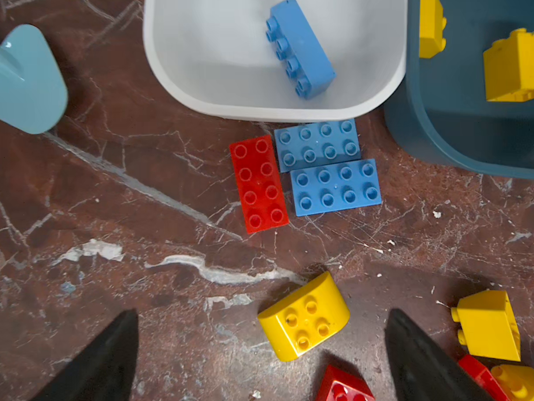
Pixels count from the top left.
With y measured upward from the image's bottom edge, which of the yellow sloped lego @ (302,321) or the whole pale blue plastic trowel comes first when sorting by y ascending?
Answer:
the yellow sloped lego
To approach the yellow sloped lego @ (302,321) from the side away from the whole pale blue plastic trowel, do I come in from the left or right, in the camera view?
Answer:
right
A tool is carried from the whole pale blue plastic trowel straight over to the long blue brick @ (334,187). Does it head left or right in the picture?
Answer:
right
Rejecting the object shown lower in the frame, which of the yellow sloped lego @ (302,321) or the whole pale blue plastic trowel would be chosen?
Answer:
the whole pale blue plastic trowel
